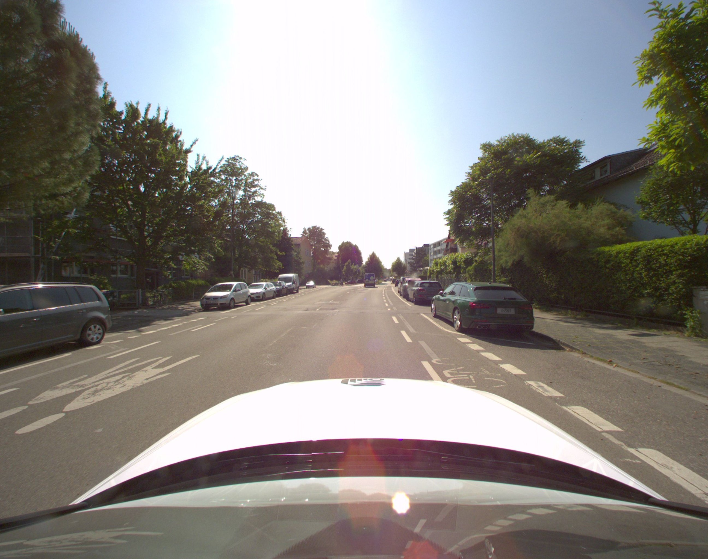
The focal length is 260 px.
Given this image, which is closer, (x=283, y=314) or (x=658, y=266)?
(x=658, y=266)

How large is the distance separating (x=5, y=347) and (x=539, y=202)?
15818 millimetres

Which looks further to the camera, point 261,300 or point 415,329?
point 261,300

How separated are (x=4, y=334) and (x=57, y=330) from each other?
38.0 inches

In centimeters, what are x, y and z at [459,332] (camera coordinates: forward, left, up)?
(721, -272, -147)

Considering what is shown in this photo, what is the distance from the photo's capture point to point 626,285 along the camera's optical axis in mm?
7648

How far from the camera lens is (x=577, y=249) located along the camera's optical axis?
9.67 m

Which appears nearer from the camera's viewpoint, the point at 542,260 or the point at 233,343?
the point at 233,343

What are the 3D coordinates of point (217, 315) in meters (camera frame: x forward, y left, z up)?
(11.99, 6.40, -1.66)

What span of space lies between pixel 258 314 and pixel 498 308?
9.40 m

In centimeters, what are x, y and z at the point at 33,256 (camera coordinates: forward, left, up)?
(1393, 1712, 113)

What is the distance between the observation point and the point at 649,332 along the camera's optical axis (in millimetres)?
6428

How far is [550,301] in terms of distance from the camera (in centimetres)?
1133

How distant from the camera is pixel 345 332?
7413 mm

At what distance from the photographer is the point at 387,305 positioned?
15.0 metres

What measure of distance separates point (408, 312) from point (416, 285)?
4136mm

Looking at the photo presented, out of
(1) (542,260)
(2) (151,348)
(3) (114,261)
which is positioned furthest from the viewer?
(3) (114,261)

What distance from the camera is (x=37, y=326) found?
5.68m

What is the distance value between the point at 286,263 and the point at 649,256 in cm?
5285

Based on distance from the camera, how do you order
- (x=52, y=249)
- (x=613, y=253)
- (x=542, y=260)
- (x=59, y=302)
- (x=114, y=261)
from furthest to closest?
(x=114, y=261)
(x=52, y=249)
(x=542, y=260)
(x=613, y=253)
(x=59, y=302)

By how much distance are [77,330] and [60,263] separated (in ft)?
48.5

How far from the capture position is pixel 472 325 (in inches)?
275

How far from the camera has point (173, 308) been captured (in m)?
15.0
